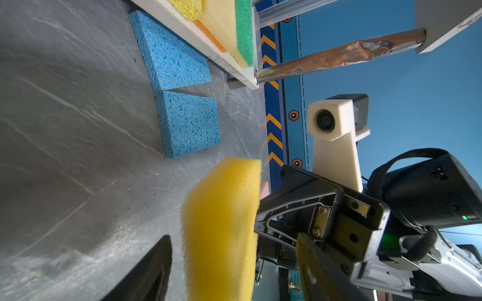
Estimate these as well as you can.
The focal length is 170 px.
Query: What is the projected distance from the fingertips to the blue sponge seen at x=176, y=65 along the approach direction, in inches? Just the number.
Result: 7.1
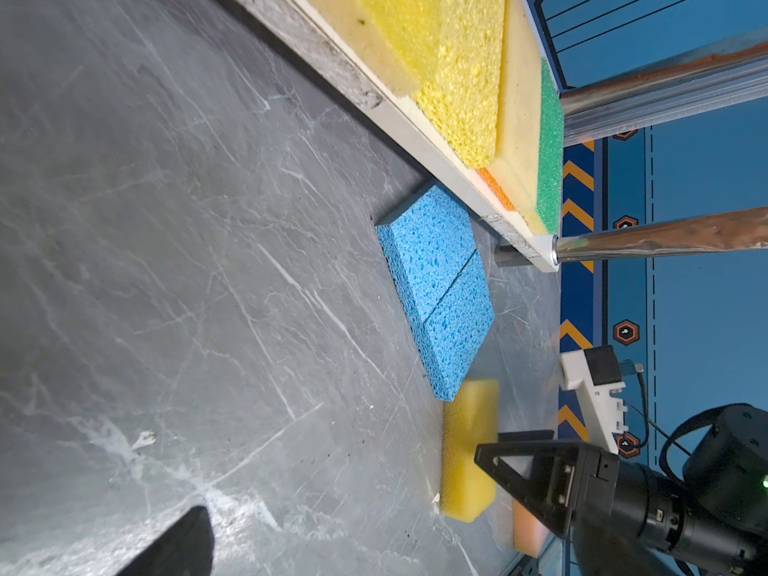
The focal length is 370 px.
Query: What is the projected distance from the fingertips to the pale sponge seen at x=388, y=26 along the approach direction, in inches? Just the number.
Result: 4.1
